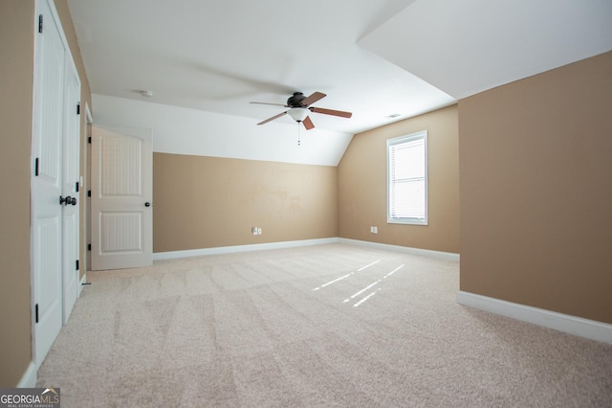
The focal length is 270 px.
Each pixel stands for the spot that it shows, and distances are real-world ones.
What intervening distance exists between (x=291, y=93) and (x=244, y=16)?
5.38 ft

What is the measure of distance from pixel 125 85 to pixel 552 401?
4.97 m

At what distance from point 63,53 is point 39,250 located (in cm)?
156

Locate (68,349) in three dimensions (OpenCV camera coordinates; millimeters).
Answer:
(-1578, 962, 1804)

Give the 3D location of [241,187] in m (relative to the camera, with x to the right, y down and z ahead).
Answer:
(-1.35, -0.35, 5.66)

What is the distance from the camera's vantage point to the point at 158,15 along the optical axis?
90.0 inches

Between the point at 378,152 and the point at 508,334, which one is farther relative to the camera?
the point at 378,152

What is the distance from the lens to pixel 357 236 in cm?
632

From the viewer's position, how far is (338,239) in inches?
270

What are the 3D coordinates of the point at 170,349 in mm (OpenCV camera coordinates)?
(-900, 963, 1806)

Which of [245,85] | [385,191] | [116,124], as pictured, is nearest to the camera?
[245,85]

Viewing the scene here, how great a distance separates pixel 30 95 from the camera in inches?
53.9

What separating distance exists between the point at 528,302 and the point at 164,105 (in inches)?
205

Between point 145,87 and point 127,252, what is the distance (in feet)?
7.93

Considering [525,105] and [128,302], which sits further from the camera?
[128,302]

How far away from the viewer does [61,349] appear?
1.80m

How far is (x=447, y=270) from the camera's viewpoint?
393 cm

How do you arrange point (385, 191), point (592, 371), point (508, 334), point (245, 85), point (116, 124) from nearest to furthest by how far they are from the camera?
point (592, 371), point (508, 334), point (245, 85), point (116, 124), point (385, 191)

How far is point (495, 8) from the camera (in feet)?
5.87

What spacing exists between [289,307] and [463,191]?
2.01 meters

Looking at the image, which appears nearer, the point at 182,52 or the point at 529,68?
the point at 529,68

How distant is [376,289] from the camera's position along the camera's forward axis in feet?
10.2

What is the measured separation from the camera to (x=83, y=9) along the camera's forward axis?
221cm
